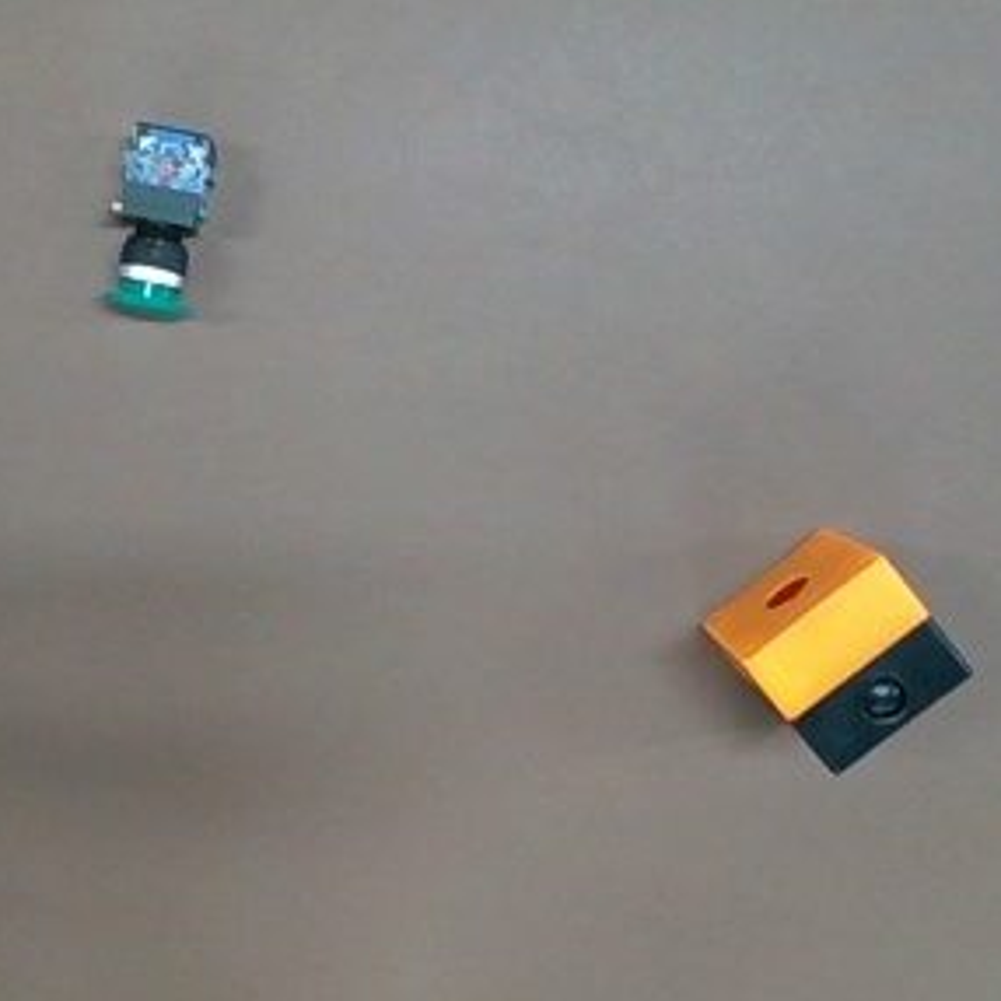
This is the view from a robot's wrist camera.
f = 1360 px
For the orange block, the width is 71 millimetres.
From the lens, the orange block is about 548 millimetres away.
